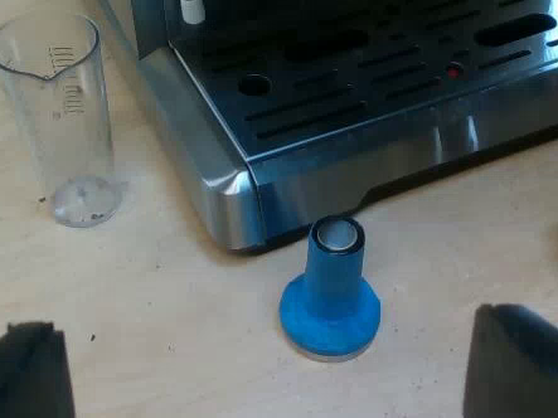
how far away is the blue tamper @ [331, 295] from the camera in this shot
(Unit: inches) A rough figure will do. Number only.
14
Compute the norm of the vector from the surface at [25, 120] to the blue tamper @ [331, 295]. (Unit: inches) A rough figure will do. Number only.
7
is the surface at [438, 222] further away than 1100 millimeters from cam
No
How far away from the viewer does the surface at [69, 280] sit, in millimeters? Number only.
409
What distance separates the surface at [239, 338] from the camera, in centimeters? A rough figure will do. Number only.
39
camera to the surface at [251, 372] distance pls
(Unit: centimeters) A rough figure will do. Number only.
37
